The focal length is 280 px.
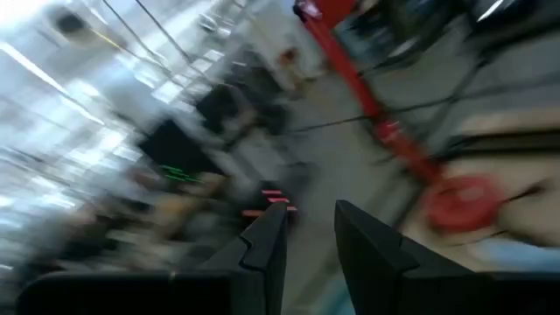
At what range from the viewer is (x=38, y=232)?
9.043 feet

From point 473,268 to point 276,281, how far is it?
0.56 meters

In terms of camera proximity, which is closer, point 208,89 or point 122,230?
point 122,230

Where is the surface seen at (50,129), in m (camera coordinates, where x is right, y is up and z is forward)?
(-2.358, 0.323, 2.847)

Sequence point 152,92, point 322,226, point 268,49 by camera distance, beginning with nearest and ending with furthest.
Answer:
point 322,226 → point 152,92 → point 268,49

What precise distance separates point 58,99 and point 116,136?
2.113 feet

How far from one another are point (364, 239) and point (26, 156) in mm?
3705

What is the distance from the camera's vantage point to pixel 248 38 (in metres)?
3.55

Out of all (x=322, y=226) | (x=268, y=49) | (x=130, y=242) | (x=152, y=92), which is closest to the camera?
(x=322, y=226)

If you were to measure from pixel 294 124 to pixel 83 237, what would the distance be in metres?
2.64

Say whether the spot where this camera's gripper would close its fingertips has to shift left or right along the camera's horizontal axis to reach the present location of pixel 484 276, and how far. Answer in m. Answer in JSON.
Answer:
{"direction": "right", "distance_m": 0.016}

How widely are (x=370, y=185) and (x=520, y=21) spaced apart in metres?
1.89

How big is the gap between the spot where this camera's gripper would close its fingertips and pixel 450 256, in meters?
0.55

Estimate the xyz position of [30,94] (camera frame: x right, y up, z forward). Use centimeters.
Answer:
(-249.9, 65.3, 277.7)

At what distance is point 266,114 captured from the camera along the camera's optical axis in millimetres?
3492

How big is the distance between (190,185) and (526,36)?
2.84 meters

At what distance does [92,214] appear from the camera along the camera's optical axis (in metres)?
2.92

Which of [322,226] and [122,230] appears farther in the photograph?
[122,230]

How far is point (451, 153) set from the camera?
2.431ft

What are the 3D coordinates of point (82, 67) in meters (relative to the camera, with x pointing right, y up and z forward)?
(-2.090, 0.974, 2.935)

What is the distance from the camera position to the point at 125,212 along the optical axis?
9.841 feet

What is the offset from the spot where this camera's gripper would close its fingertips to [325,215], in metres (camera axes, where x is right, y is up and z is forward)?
(0.402, -0.498, 2.563)

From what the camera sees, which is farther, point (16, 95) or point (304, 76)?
point (304, 76)

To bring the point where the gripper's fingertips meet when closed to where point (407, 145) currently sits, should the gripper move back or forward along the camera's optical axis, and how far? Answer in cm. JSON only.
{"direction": "forward", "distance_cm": 38.5}

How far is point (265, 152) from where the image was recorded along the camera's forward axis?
11.418 feet

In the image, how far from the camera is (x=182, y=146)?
3.09m

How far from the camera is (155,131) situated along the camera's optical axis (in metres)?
3.00
